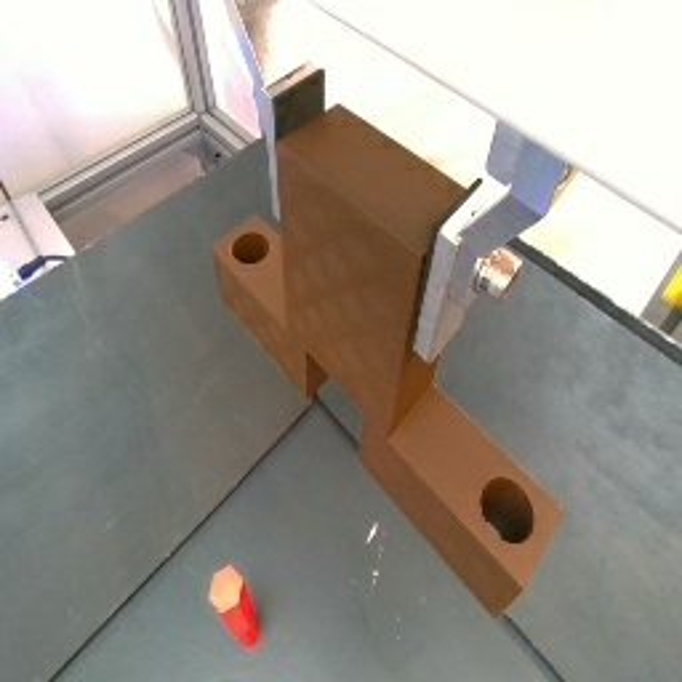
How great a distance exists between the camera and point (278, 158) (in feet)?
0.477

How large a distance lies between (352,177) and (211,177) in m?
0.297

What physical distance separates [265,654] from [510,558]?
265mm

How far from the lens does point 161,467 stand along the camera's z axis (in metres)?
0.370

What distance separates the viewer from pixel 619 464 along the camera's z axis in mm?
314

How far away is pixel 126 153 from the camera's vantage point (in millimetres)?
713

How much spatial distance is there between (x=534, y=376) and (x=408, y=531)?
0.154 metres

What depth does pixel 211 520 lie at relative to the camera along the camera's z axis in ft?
1.301

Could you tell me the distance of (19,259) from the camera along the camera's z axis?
0.549 m

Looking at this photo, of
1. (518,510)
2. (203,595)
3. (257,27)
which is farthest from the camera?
(203,595)

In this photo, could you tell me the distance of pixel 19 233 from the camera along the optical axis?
22.99 inches

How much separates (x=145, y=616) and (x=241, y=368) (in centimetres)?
18.2

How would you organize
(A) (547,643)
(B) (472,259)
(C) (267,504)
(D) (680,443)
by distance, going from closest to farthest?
(B) (472,259), (D) (680,443), (A) (547,643), (C) (267,504)

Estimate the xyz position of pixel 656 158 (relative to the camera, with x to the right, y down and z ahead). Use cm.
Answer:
(4.7, -2.0, 6.0)

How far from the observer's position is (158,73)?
2.428ft

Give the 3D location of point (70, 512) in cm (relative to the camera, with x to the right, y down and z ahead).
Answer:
(-21.1, 10.2, 33.3)

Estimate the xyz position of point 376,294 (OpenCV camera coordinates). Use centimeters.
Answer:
(1.4, -1.2, 13.6)

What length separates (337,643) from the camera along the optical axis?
0.346 m

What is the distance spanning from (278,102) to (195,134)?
751 millimetres

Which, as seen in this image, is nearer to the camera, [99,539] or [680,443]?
[680,443]

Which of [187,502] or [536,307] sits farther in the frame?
[187,502]

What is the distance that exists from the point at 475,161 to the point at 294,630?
1.343ft

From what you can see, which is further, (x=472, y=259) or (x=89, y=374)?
(x=89, y=374)
